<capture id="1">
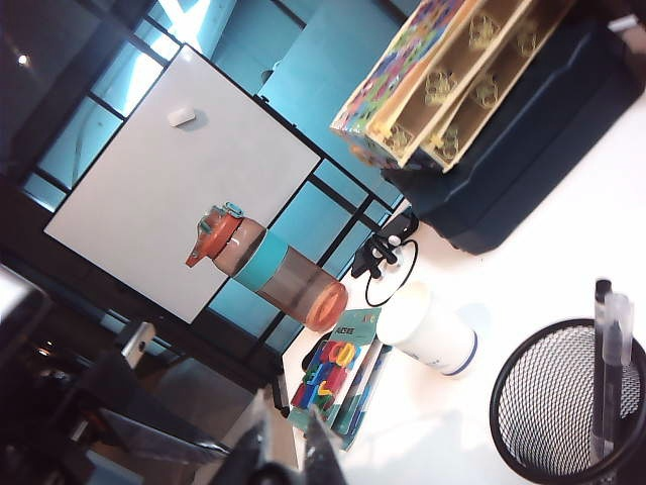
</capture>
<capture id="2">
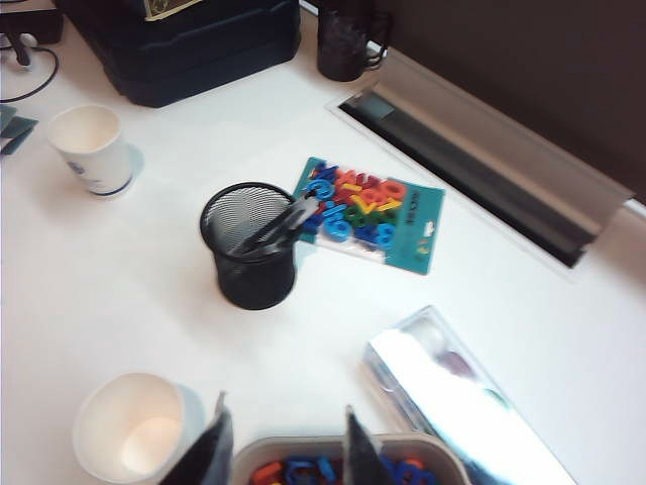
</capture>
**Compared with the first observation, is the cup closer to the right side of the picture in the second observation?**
no

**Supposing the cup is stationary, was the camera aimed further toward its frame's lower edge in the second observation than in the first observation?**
yes

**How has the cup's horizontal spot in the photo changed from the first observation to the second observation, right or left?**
left

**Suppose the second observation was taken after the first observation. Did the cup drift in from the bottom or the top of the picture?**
the bottom

